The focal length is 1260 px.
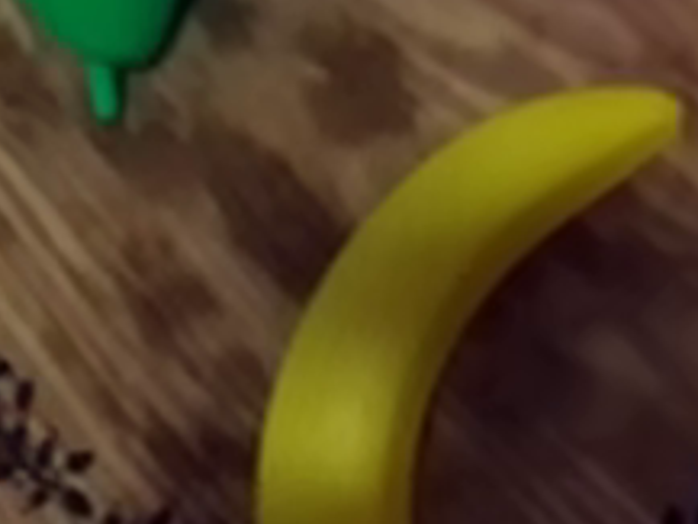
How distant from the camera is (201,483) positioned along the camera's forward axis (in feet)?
0.93

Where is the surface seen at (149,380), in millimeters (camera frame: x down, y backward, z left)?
(28, -296, 48)

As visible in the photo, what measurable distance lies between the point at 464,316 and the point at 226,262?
2.62 inches

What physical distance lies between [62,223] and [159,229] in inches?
1.04

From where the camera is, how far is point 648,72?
28.1 centimetres

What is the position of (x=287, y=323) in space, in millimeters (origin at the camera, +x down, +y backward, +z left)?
(14, -292, 14)

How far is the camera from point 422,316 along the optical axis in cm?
24.9

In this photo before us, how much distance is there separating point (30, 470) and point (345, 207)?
9.9 cm

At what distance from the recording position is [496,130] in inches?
10.08

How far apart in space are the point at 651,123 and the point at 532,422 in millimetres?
70

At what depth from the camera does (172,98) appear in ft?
1.02

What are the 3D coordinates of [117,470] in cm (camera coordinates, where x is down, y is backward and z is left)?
(4.9, -28.9, 5.5)

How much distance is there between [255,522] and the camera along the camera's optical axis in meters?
0.28

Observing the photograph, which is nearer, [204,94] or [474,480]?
[474,480]

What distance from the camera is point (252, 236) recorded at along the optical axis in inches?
11.75

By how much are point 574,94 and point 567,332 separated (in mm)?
53

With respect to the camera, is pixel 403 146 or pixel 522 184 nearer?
pixel 522 184

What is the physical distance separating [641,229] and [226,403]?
4.08 inches

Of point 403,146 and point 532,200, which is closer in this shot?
point 532,200

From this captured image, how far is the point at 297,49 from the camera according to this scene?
0.30 metres

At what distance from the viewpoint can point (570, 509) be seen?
26.3 cm
